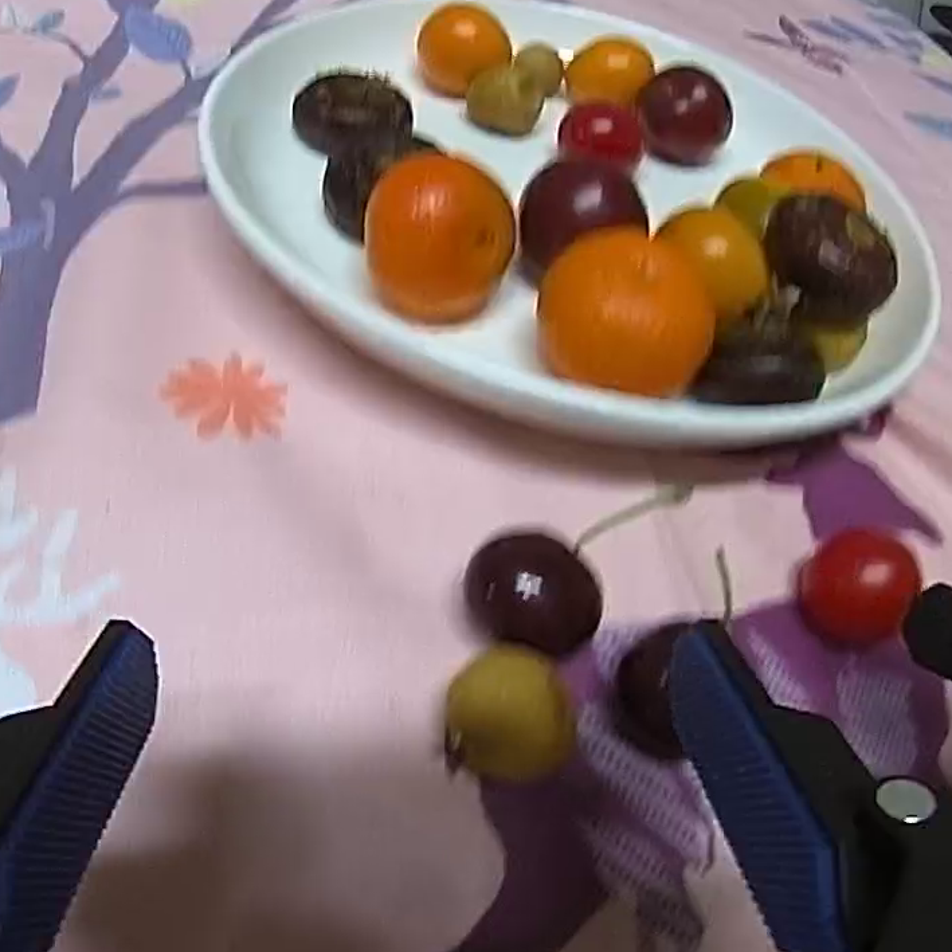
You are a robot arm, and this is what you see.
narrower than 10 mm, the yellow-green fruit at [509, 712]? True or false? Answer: false
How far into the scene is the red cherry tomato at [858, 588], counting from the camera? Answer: 173 mm
